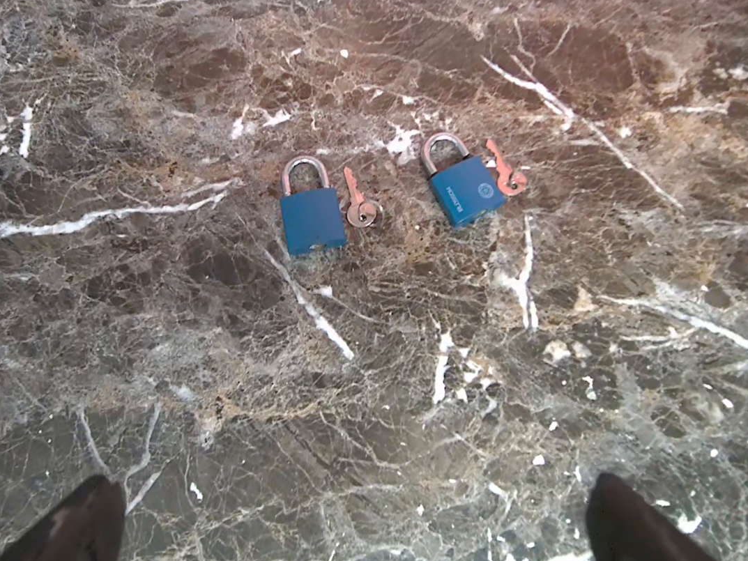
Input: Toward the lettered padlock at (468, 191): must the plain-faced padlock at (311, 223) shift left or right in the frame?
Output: right
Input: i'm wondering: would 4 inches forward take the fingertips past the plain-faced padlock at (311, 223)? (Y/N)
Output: N
